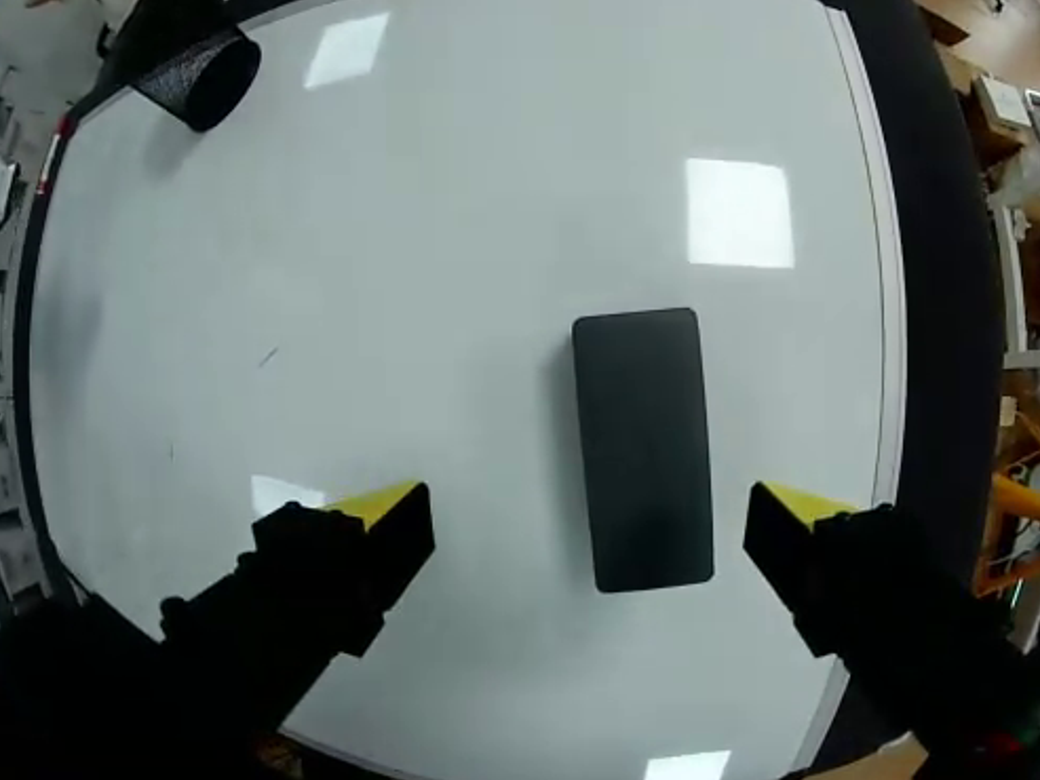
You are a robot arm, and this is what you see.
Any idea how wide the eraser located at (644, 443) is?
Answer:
roughly 4.5 centimeters
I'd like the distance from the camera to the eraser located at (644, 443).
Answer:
roughly 15.3 centimeters
